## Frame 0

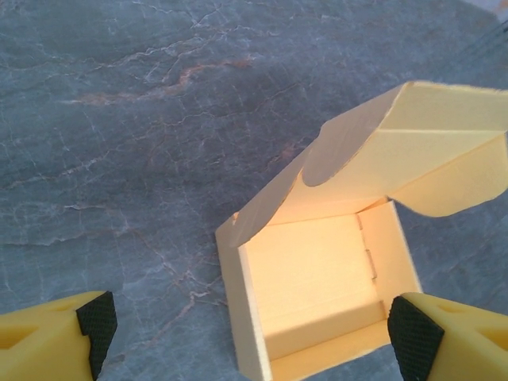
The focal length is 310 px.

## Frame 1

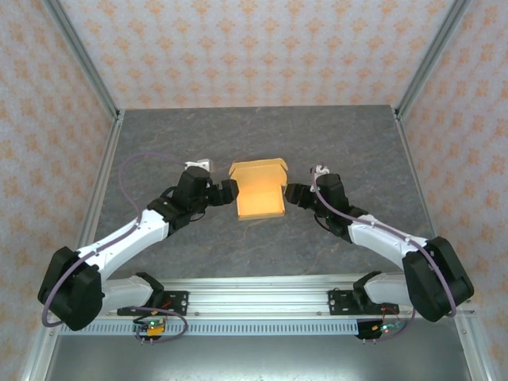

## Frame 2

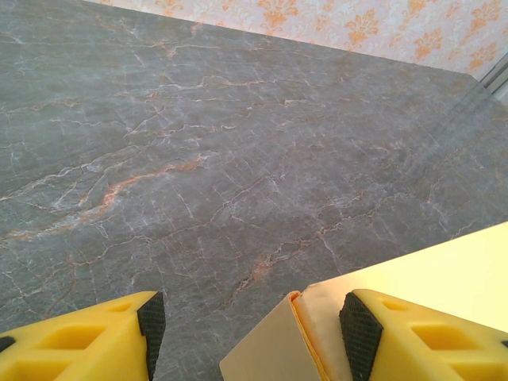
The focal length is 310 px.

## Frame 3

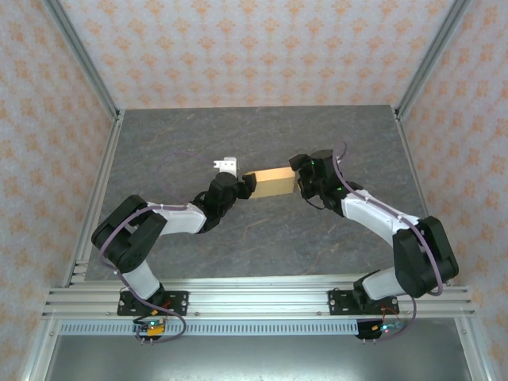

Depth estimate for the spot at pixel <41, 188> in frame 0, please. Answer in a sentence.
Along the camera's viewing axis, the spot at pixel <41, 188> in frame 0 is 20cm out.
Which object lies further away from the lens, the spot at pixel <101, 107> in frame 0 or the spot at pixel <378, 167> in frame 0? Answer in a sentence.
Of the spot at pixel <101, 107> in frame 0 and the spot at pixel <378, 167> in frame 0, the more distant from the viewpoint is the spot at pixel <101, 107> in frame 0.
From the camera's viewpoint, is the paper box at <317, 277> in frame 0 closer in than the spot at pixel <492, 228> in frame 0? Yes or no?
Yes.
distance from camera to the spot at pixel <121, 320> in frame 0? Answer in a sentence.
The distance from the camera to the spot at pixel <121, 320> in frame 0 is 20cm.
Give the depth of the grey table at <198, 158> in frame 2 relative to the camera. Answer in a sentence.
The depth of the grey table at <198, 158> in frame 2 is 26cm.
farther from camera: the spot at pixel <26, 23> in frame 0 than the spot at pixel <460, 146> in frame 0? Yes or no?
Yes.
